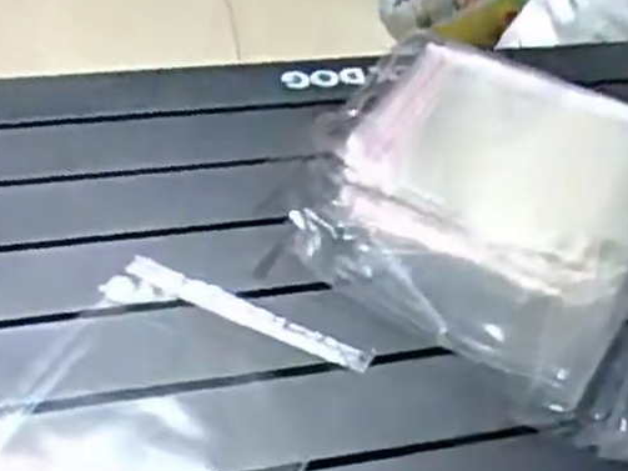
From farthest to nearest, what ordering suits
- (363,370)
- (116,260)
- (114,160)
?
(114,160) → (116,260) → (363,370)

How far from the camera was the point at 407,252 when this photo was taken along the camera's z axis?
0.580 metres

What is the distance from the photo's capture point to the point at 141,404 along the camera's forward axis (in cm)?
47.6

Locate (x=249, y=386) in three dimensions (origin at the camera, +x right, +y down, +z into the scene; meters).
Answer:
(-0.033, 0.076, 0.497)

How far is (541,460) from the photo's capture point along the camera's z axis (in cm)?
48.2

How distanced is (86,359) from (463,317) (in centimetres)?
20.8

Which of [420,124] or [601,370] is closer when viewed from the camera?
[601,370]

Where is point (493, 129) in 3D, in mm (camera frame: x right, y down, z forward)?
(119, -70, 658)

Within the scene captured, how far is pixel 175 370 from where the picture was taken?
0.501 meters

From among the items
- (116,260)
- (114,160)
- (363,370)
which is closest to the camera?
(363,370)

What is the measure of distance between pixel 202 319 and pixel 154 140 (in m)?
0.165

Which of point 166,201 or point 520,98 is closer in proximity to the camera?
point 166,201

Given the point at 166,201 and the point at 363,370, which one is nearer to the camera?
the point at 363,370

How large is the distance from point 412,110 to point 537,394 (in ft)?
0.753

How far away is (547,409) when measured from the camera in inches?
19.59

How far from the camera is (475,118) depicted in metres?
0.658

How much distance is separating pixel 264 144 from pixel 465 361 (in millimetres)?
214

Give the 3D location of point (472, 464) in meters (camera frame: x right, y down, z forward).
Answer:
(0.077, 0.111, 0.480)

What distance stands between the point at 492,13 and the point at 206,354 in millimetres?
906

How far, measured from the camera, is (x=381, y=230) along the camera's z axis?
590 mm

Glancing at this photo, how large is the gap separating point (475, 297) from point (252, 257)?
0.129 metres

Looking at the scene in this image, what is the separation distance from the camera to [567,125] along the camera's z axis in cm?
68.5

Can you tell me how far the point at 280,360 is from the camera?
1.689 ft
